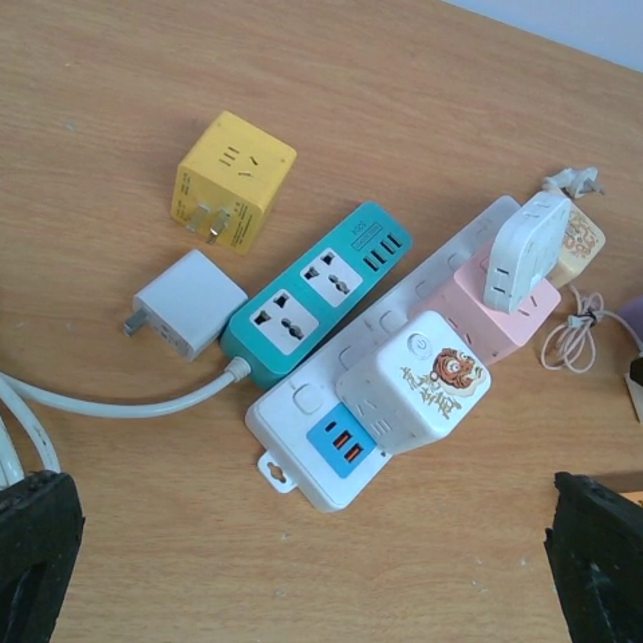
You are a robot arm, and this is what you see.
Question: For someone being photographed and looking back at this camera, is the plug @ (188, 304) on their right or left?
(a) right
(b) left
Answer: a

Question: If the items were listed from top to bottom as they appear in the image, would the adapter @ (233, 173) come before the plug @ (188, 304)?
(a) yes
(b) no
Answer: a

